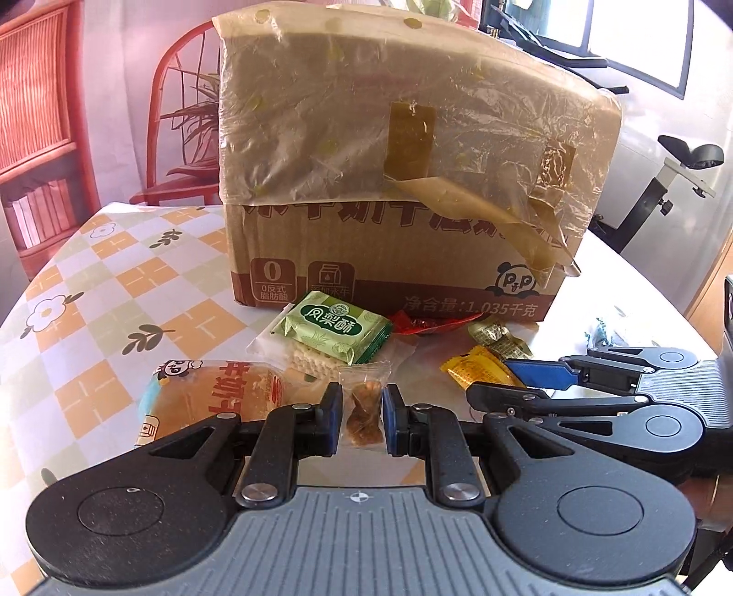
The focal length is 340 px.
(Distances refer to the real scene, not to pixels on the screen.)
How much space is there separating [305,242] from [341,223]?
0.03 metres

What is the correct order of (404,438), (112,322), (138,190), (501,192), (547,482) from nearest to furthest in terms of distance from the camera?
(547,482), (404,438), (501,192), (112,322), (138,190)

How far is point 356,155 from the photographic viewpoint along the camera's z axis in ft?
0.66

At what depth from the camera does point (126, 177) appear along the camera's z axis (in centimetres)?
50.8

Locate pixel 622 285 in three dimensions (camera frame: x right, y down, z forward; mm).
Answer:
(394, -37, 403)

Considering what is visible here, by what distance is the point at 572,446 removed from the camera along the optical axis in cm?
7.2

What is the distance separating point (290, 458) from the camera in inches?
2.85

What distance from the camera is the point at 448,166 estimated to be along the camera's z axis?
206 mm

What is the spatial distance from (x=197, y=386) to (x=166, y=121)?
0.58m

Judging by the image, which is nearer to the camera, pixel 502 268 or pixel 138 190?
pixel 502 268

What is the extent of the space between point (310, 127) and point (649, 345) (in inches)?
16.73

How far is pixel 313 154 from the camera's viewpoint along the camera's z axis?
0.657ft

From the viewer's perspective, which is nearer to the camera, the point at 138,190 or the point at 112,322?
the point at 112,322

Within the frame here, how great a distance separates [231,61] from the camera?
0.514ft

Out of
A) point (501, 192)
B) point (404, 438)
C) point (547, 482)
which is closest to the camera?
point (547, 482)

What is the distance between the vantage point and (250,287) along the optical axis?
0.877 ft

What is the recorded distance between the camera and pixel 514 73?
0.16 metres

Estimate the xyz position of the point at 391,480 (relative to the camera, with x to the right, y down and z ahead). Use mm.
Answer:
(19, 101, 185)

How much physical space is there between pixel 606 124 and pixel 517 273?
149mm

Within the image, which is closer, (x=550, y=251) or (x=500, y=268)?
(x=550, y=251)

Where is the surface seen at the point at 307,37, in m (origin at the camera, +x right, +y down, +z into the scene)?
(-0.031, -0.158, 0.150)

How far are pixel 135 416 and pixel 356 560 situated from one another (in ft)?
0.70

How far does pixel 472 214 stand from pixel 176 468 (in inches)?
7.33
